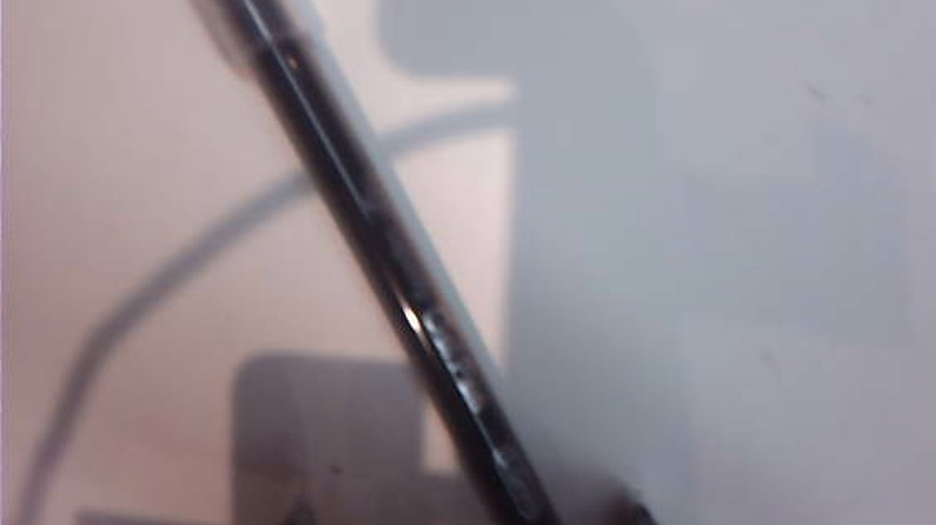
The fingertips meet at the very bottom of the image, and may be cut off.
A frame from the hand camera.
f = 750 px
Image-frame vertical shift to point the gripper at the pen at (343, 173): up
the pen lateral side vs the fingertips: left
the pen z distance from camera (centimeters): 10.2
